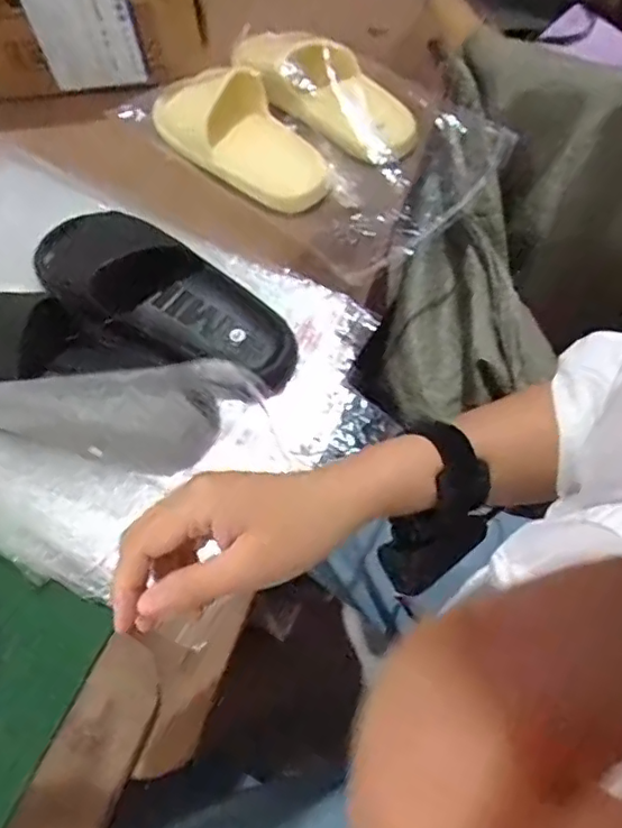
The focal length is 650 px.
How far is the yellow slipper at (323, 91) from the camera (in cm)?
71.4
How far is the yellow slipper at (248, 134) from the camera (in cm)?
70.0
